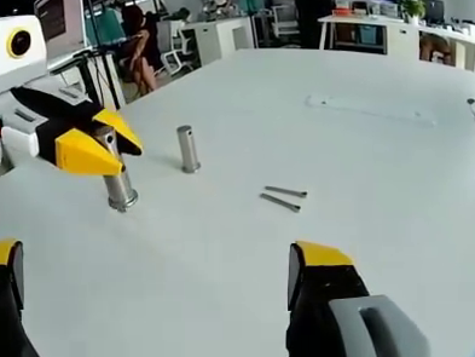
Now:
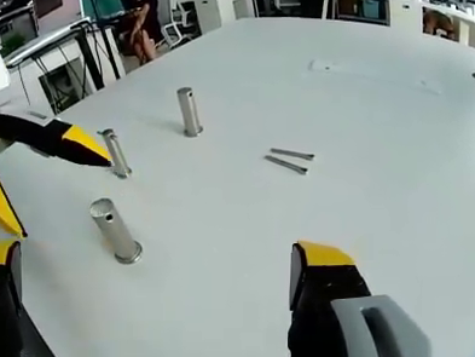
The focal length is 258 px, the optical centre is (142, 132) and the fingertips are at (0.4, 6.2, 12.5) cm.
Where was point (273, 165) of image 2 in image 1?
[268, 203]
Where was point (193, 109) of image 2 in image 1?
[192, 146]
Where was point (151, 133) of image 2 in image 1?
[150, 167]
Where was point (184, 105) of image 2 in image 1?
[183, 142]
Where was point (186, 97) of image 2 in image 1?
[185, 135]
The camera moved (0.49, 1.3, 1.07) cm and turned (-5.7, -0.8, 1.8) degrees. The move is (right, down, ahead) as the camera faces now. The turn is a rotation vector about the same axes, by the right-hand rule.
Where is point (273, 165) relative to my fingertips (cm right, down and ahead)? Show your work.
Same point in image 1: (268, 203)
Lens distortion: too large to triangulate
Depth ≈ 24.9 cm
Right of the camera ≈ 14.0 cm
Down from the camera ≈ 3.5 cm
From the fingertips = (right, down, depth) - fingertips = (14.0, 3.5, 24.9) - (0.4, 6.2, 12.5) = (13.6, -2.7, 12.4) cm
Between the fingers? no
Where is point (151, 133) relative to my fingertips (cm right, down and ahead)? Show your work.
Same point in image 1: (150, 167)
Lens distortion: small
Without the rotation = (150, 167) rotated by (5.7, 0.8, -1.8) degrees = (154, 141)
Shift in y = 141 - 133 = 8 px, too small to triangulate
Depth ≈ 37.9 cm
Right of the camera = (x - centre x) × depth / focal length = (151 - 142) × 37.9 / 258 = 1.3 cm
Down from the camera = (y - centre y) × depth / focal length = (133 - 132) × 37.9 / 258 = 0.1 cm
From the fingertips = (right, down, depth) - fingertips = (1.3, 0.1, 37.9) - (0.4, 6.2, 12.5) = (0.9, -6.1, 25.4) cm
Between the fingers? no
